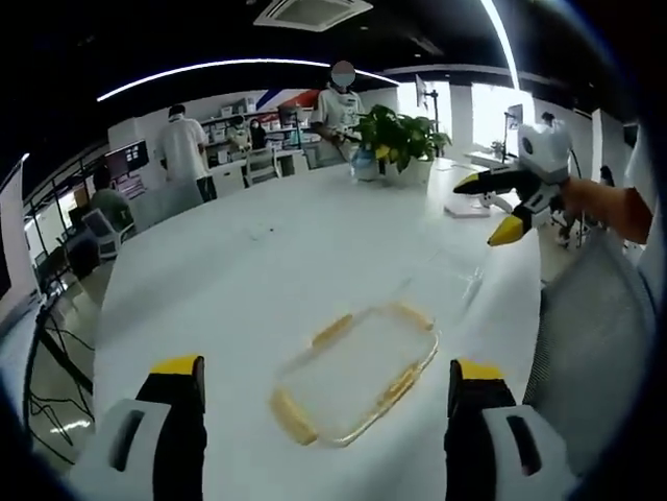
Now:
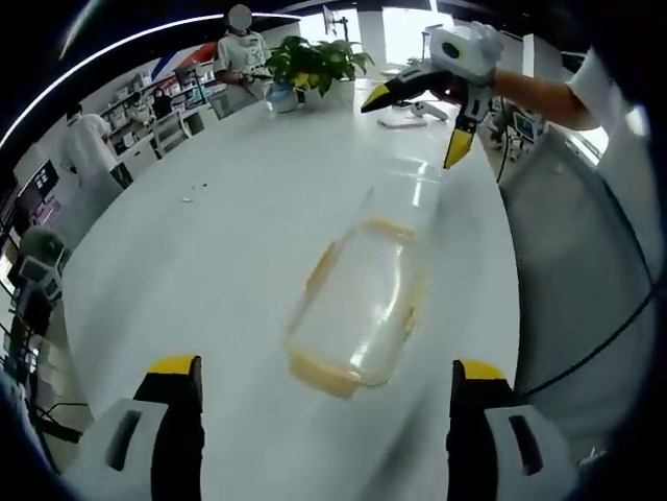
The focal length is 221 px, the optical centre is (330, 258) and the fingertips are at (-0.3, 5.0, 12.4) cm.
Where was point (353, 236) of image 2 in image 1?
[373, 315]
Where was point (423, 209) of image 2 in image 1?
[453, 304]
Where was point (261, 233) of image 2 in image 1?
[300, 286]
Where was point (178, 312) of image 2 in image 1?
[205, 322]
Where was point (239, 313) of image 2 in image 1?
[252, 344]
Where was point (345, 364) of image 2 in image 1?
[317, 417]
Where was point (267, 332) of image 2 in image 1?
[266, 368]
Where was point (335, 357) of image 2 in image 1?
[310, 408]
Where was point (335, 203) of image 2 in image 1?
[373, 280]
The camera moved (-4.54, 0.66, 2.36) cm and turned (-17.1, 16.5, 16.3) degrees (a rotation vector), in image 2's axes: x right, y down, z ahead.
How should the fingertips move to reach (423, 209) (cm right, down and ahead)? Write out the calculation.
Match in image 1: (453, 304)
Lens distortion: too large to triangulate
Depth by eye: about 30.1 cm
Right of the camera: about 13.8 cm
Down from the camera: about -7.2 cm
From the fingertips = (right, down, depth) - fingertips = (13.8, -7.2, 30.1) - (-0.3, 5.0, 12.4) = (14.1, -12.2, 17.7) cm
Between the fingers? no
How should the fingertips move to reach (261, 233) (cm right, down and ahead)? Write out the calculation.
Match in image 1: (300, 286)
Lens distortion: too large to triangulate
Depth by eye: about 30.0 cm
Right of the camera: about -9.8 cm
Down from the camera: about -3.5 cm
From the fingertips = (right, down, depth) - fingertips = (-9.8, -3.5, 30.0) - (-0.3, 5.0, 12.4) = (-9.5, -8.5, 17.6) cm
Between the fingers? no
